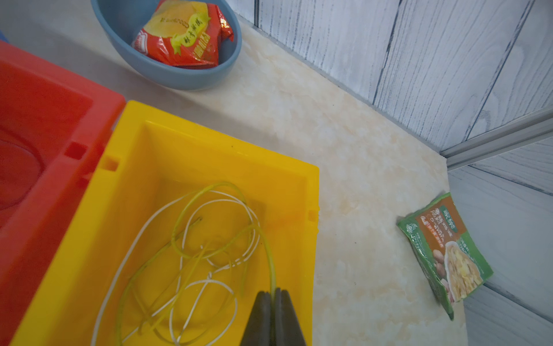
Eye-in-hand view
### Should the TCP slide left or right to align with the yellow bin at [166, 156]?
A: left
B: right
A

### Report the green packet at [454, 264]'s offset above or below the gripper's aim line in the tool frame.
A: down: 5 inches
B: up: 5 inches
A

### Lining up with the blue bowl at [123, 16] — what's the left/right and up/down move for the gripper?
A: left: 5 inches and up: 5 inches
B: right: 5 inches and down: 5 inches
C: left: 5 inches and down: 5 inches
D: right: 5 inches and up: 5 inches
A

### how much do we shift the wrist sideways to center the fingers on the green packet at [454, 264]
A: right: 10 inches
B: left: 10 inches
A

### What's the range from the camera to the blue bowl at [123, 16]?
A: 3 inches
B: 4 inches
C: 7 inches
C

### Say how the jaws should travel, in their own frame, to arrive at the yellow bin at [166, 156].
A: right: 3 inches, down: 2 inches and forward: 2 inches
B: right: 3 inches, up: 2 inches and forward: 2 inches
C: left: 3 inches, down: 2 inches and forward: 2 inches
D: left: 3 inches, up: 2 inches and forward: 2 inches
D

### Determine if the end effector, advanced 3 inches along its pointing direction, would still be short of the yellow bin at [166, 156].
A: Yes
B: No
B

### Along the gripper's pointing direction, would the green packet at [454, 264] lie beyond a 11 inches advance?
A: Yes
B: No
B

